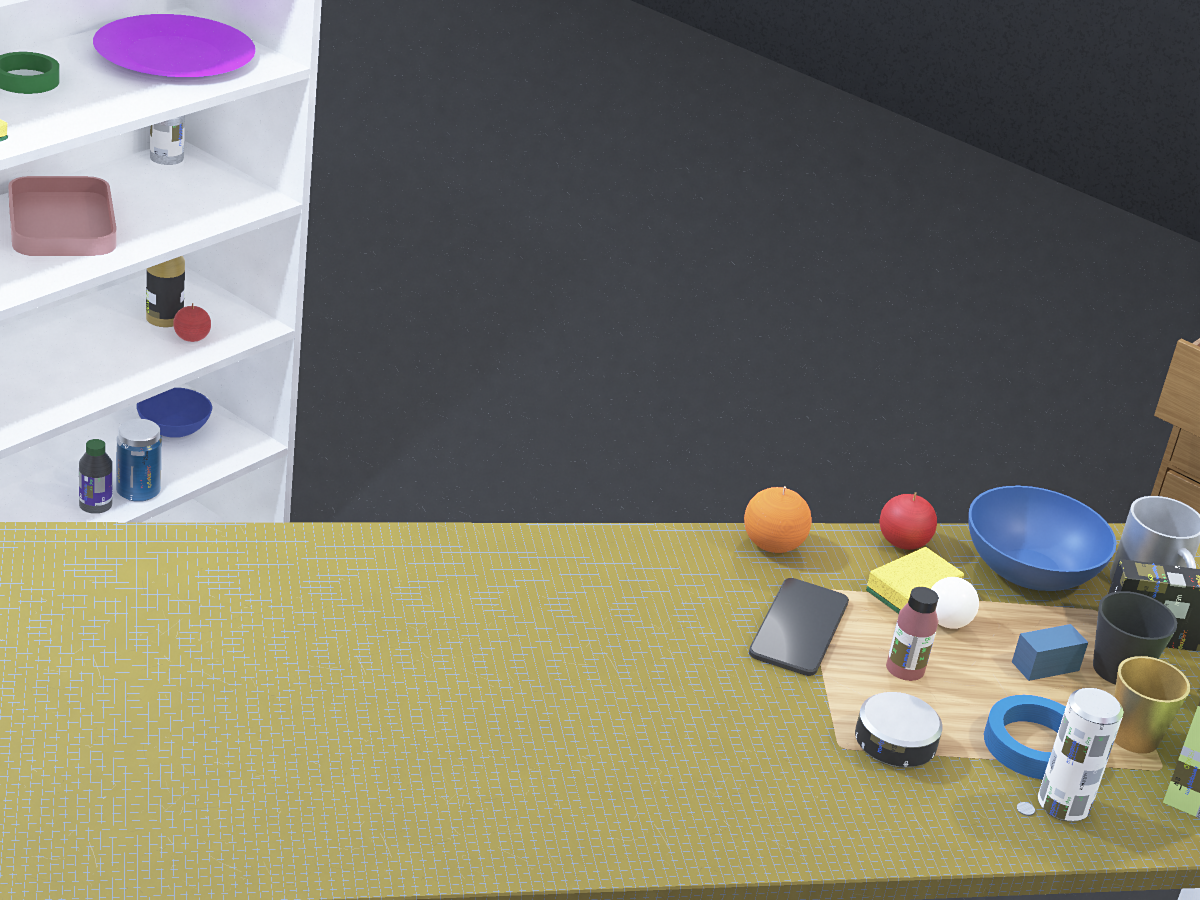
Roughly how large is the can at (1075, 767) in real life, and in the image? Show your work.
Real size ≈ 13.9 cm
Endpoints: (1058, 818), (1101, 690)
Size in pixels = sqrt((1101 - 1058)^2 + (818 - 690)^2) = 135 px
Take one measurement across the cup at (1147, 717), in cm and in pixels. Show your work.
Real size ≈ 9.9 cm
Endpoints: (1142, 753), (1156, 659)
Size in pixels = sqrt((1156 - 1142)^2 + (753 - 659)^2) = 95 px
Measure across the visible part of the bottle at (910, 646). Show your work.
Real size ≈ 10.6 cm
Endpoints: (902, 679), (926, 587)
Size in pixels = sqrt((926 - 902)^2 + (679 - 587)^2) = 95 px
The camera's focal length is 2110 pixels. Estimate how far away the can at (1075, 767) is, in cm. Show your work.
Depth = focal length * real size / size in pixels = 2110 * 13.9 / 135 = 217.3 cm
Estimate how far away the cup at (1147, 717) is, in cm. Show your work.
Depth = focal length * real size / size in pixels = 2110 * 9.9 / 95 = 219.9 cm
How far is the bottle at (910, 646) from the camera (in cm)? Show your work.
Depth = focal length * real size / size in pixels = 2110 * 10.6 / 95 = 235.4 cm
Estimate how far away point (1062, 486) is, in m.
4.269
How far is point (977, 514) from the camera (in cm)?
247.0
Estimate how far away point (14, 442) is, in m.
3.081
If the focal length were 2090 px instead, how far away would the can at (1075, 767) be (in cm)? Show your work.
Depth = focal length * real size / size in pixels = 2090 * 13.9 / 135 = 215.2 cm
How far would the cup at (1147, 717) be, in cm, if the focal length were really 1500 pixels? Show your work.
Depth = focal length * real size / size in pixels = 1500 * 9.9 / 95 = 156.3 cm
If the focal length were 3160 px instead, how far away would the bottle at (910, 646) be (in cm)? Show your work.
Depth = focal length * real size / size in pixels = 3160 * 10.6 / 95 = 352.6 cm
